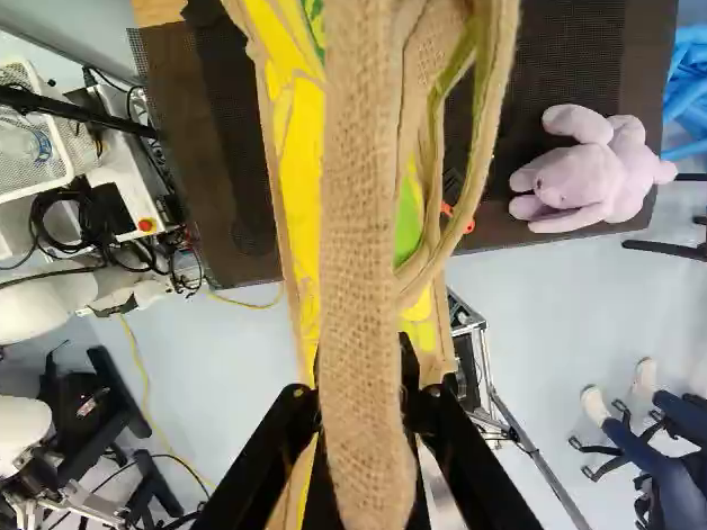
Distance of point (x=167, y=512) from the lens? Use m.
1.674 metres
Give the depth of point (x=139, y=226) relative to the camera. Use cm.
70.3 centimetres
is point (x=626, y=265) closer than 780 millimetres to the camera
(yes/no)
no
